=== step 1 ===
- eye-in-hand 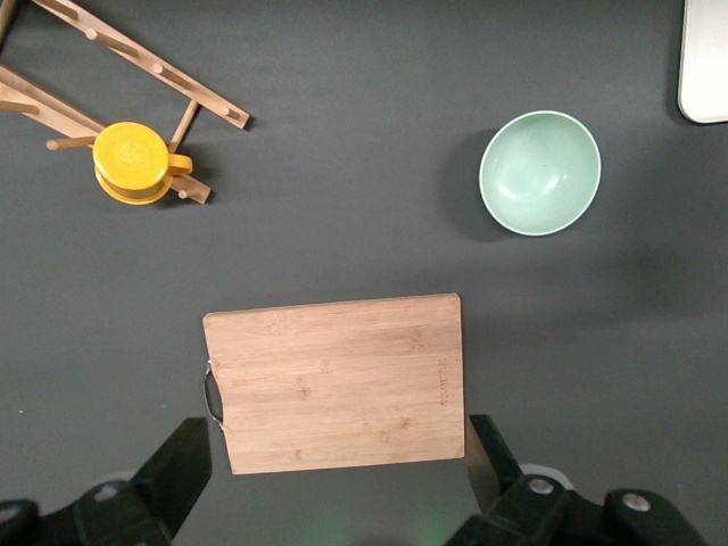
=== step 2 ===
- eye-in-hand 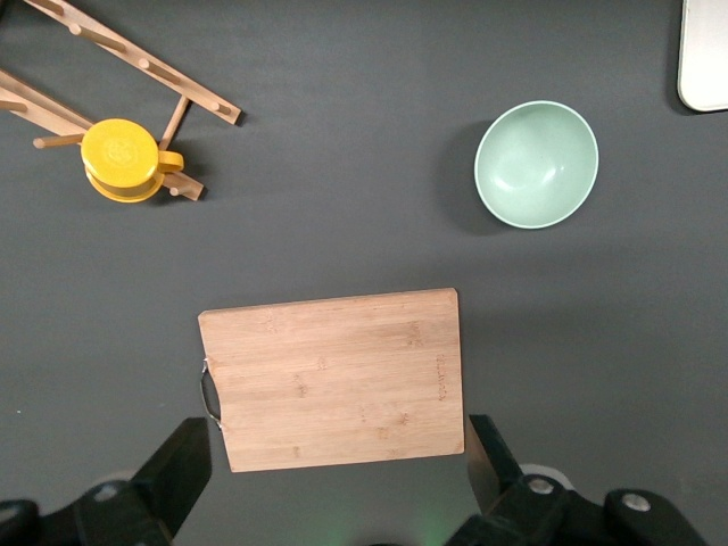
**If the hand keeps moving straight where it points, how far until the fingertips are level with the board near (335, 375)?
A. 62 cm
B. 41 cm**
B. 41 cm

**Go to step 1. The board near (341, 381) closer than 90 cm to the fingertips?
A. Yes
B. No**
A. Yes

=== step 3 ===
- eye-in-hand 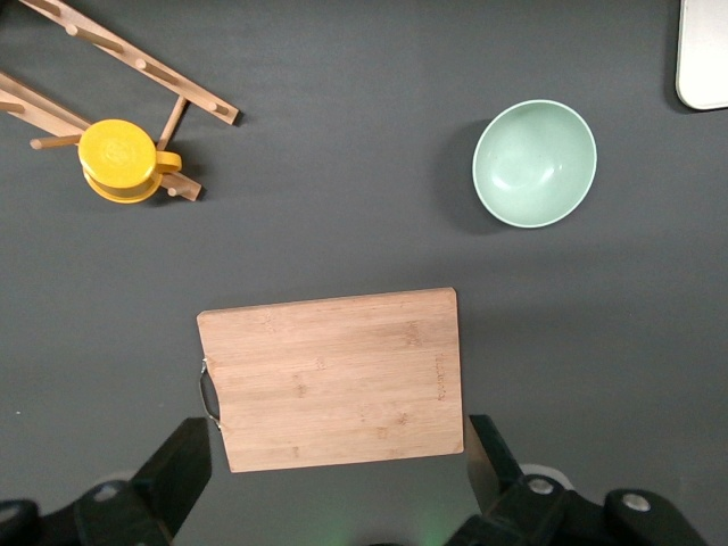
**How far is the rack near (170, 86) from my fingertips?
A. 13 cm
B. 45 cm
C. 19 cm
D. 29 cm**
B. 45 cm

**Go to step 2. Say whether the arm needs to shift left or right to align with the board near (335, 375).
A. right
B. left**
B. left

